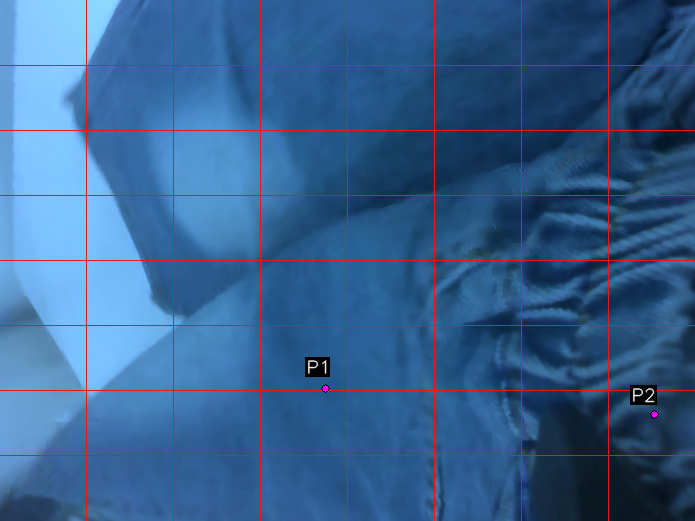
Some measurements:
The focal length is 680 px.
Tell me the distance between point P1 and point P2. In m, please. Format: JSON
{"estimate_m": 0.116}
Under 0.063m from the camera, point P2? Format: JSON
{"estimate": false}
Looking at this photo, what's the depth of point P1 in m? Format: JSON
{"estimate_m": 0.218}
